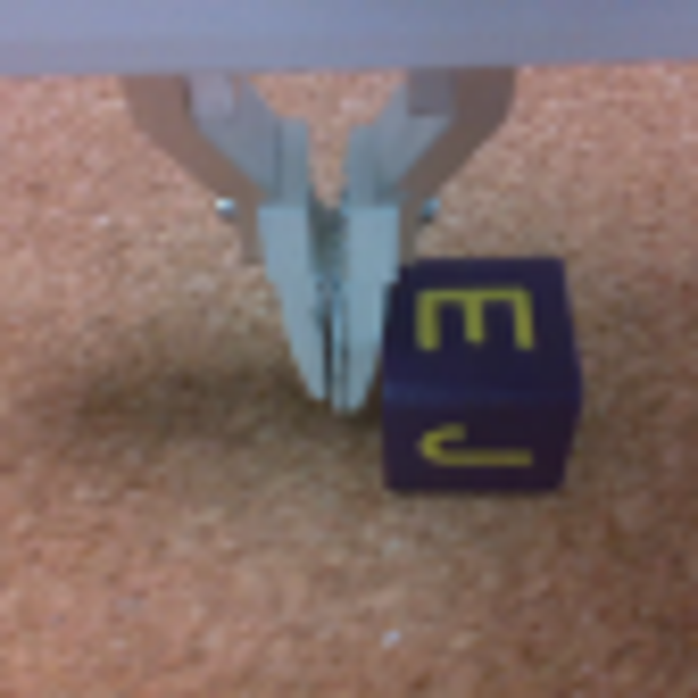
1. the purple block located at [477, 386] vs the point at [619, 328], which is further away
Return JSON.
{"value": "point at [619, 328]"}
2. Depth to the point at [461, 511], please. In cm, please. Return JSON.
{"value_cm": 17.6}
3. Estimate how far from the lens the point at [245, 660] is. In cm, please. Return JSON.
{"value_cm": 16.1}
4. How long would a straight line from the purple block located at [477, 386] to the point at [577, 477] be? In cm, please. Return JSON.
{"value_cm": 3.8}
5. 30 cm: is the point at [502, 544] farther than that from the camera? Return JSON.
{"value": false}
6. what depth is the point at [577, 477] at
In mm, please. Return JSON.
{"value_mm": 179}
